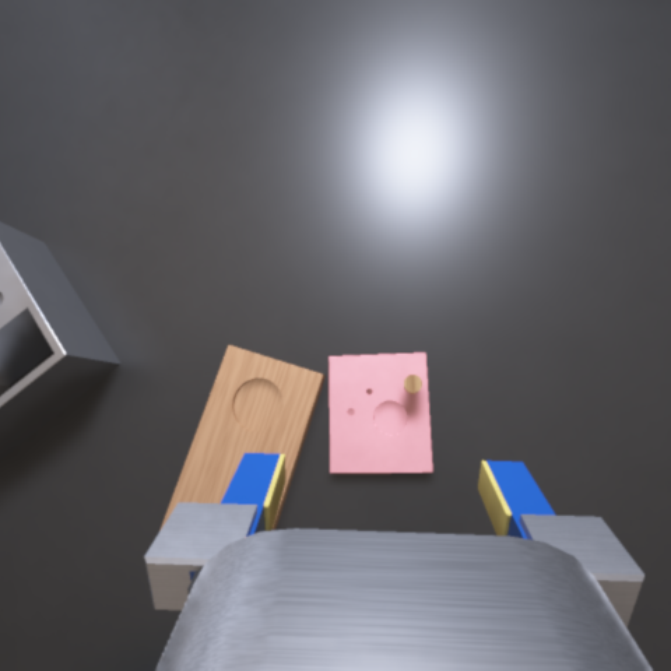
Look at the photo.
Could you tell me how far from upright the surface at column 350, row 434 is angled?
about 90°
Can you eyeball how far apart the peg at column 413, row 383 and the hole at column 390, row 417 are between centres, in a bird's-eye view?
about 35 millimetres
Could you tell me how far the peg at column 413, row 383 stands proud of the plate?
about 23 millimetres
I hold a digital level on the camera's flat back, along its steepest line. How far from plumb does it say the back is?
about 75°
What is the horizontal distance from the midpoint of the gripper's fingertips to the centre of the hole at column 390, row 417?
about 17 millimetres
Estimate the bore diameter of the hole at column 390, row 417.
about 30 millimetres
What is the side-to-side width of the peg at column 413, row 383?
about 15 millimetres
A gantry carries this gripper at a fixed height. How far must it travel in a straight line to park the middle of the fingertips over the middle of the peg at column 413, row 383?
about 48 millimetres
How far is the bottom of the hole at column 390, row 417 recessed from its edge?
about 4 millimetres
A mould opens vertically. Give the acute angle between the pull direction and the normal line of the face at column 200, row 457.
about 0°
